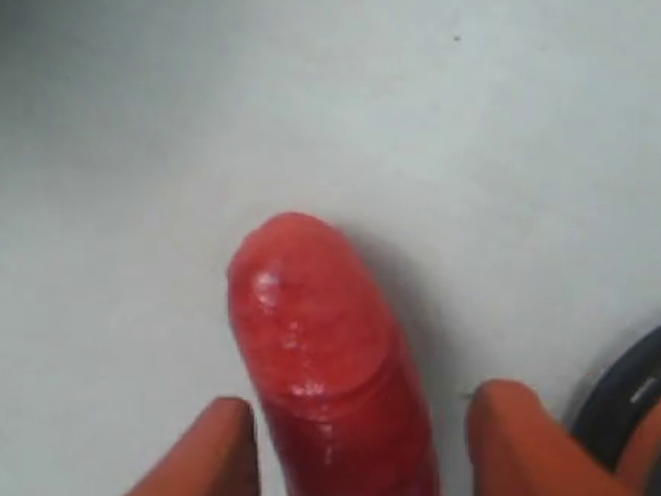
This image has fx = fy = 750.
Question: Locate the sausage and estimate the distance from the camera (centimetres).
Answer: (312, 325), 11.9 cm

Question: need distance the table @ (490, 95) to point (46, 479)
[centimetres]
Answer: 11.6 cm

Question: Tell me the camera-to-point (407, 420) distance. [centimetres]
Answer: 12.5 cm

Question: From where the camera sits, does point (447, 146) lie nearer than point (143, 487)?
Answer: Nope

